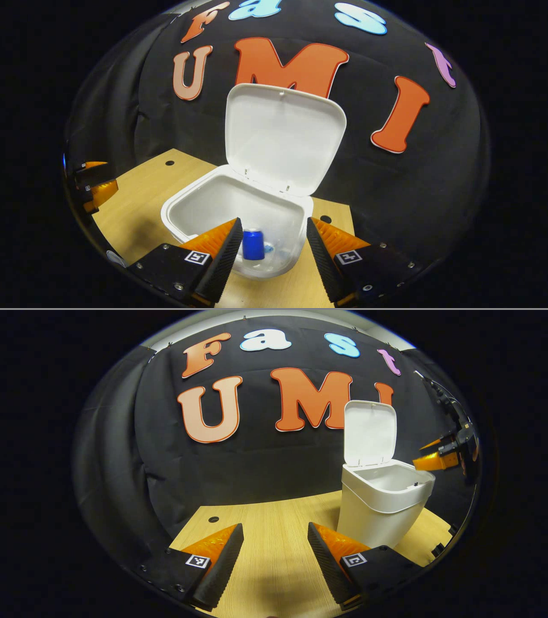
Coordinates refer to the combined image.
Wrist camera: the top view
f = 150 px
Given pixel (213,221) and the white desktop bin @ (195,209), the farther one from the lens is pixel (213,221).
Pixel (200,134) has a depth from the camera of 601 mm.
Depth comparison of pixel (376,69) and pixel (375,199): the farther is pixel (375,199).
